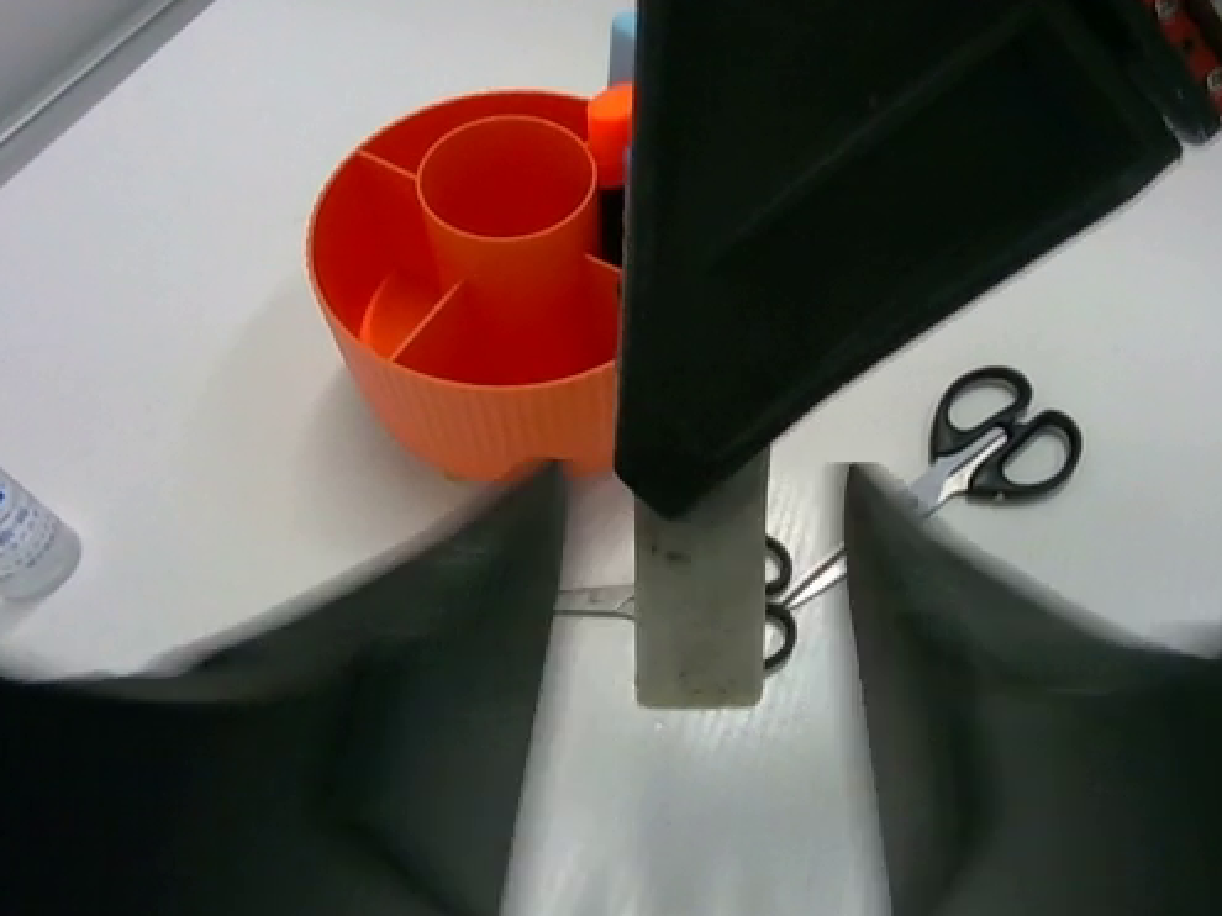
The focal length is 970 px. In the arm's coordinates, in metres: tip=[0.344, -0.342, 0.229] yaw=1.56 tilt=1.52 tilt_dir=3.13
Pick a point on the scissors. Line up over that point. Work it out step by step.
Scissors: at (968, 455)
Spot straight below the gripper: (699, 481)
Gap right in the picture ≈ 0.120 m
Gap up in the picture ≈ 0.146 m
Picture right, in the arm's axes = (cos(yaw), sin(yaw)) = (cos(1.56), sin(1.56)) = (0.011, 1.000)
Picture up, in the arm's axes = (-sin(yaw), cos(yaw)) = (-1.000, 0.011)
Move = gap right × picture right + gap up × picture up = 0.120 × (0.011, 1.000) + 0.146 × (-1.000, 0.011) = (-0.145, 0.122) m
Goal = tip + move = (0.344, -0.342) + (-0.145, 0.122) = (0.199, -0.220) m
Distance to move = √((-0.145)² + 0.122²) = 0.189 m
Lined up to begin with (within 0.02 m)? 0.189 ≥ 0.02, so no
